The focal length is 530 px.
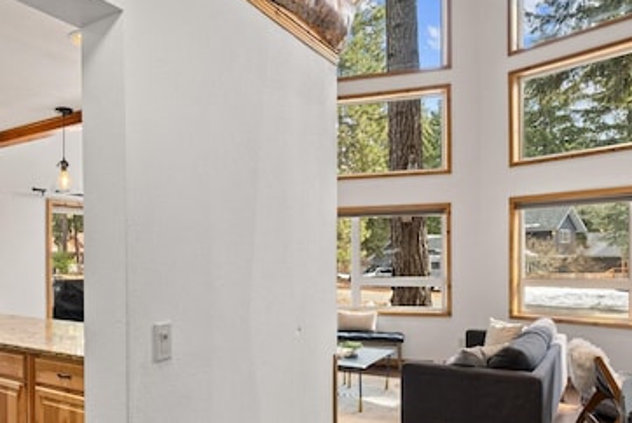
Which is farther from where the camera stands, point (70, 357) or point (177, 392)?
point (70, 357)

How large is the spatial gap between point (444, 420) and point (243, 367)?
237 cm

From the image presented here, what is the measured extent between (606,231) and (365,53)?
3.55 metres

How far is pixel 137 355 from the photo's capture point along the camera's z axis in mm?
1431

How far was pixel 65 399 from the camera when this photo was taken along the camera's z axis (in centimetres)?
263

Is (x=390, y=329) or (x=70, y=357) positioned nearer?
(x=70, y=357)

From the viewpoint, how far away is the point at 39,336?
311 centimetres

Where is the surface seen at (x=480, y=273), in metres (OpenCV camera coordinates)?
(1.88, 0.74, 6.65)

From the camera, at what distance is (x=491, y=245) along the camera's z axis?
659 centimetres

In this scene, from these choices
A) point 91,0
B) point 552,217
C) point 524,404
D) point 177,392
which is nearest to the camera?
point 91,0

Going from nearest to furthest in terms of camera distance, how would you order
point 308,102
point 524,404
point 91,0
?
point 91,0 → point 308,102 → point 524,404

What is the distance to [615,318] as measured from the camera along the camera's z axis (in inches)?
237

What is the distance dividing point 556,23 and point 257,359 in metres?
5.92

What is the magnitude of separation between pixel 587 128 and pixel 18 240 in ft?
19.5

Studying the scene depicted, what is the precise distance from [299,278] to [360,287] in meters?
4.96

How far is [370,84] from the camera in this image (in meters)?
7.26

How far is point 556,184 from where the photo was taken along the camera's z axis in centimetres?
627

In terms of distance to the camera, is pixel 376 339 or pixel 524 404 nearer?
pixel 524 404

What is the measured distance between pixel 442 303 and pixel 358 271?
110cm

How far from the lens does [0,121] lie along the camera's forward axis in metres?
3.64

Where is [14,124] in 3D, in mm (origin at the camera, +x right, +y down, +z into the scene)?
(-2305, -668, 3750)

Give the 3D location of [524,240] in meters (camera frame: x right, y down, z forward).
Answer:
(2.31, 0.34, 6.53)

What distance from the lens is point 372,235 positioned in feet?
23.7
